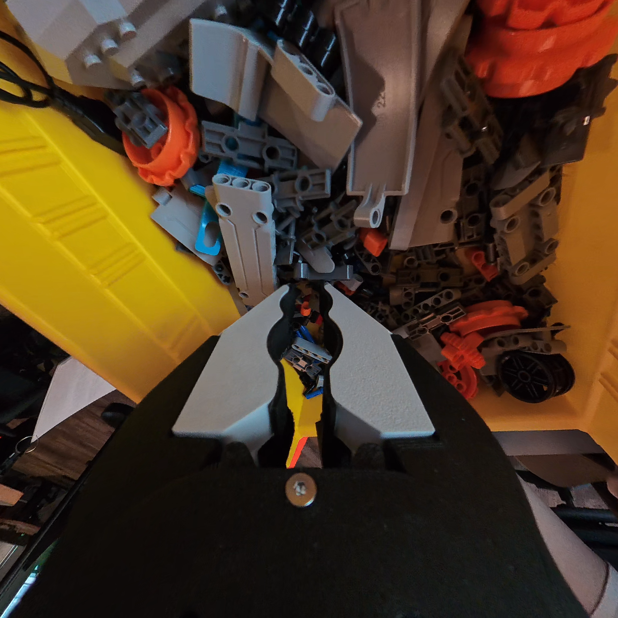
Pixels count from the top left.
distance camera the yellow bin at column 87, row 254 108 millimeters.
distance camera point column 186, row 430 65 millimeters.
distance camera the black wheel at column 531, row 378 154 millimeters.
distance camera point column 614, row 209 96 millimeters.
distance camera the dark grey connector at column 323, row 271 142 millimeters.
